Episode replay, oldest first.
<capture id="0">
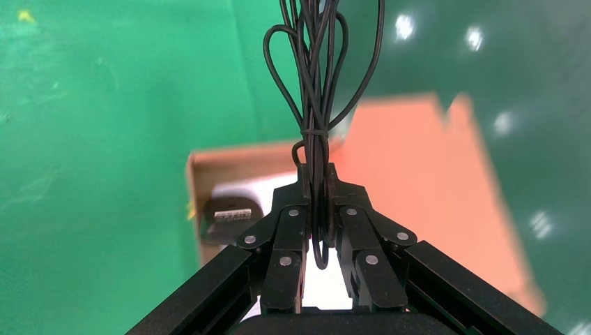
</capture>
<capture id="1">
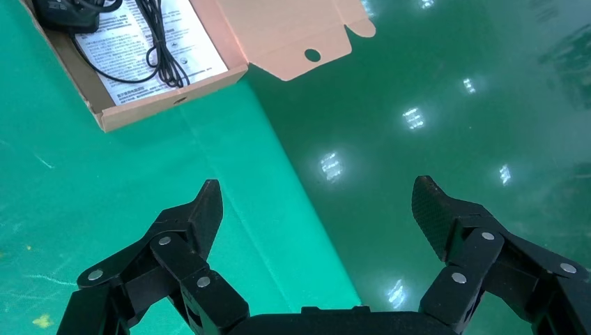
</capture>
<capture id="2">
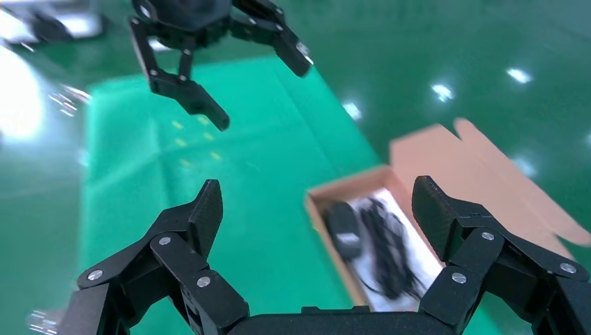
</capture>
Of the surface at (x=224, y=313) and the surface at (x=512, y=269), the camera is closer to the surface at (x=224, y=313).
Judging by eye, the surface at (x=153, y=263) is 9.6 centimeters from the camera.
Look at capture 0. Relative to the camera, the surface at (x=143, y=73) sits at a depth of 33.3 centimeters.
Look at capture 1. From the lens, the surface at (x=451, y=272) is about 8.2 centimeters away.
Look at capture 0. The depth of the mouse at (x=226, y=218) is 29.8 centimeters.
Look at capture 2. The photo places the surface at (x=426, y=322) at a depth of 6.7 centimeters.
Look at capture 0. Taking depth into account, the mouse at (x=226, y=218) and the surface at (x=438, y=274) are 24.0 centimeters apart.
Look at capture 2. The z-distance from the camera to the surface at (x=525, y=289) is 9.1 centimeters.
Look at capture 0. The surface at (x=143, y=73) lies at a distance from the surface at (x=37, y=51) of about 9.5 centimeters.
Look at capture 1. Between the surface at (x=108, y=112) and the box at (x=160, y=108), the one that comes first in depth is the surface at (x=108, y=112).
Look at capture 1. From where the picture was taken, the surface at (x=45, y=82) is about 32.0 centimeters away.
